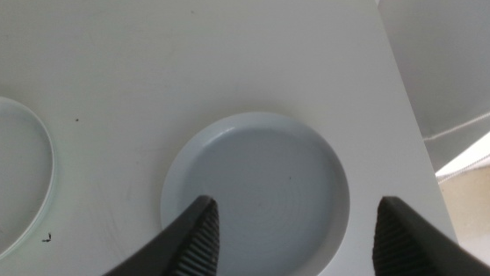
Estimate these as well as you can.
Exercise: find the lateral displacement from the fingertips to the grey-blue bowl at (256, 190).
1.1in to the left
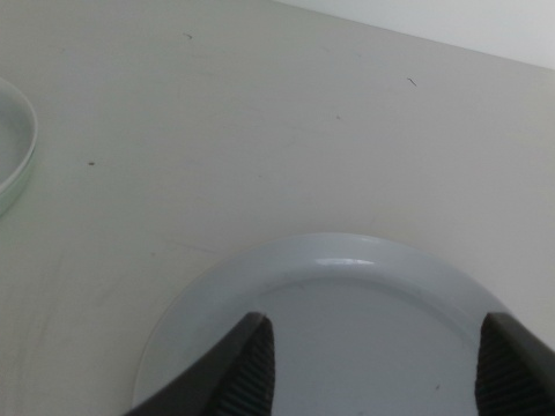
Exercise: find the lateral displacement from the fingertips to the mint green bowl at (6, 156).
8.6in to the left
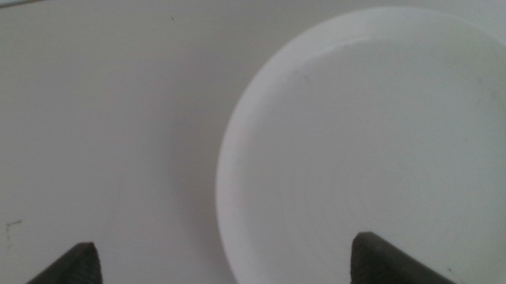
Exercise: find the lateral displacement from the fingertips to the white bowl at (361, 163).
3.0in to the right
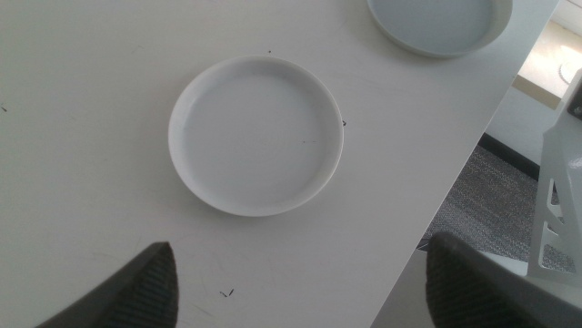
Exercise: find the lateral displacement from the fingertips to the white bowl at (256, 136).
1.5in to the left
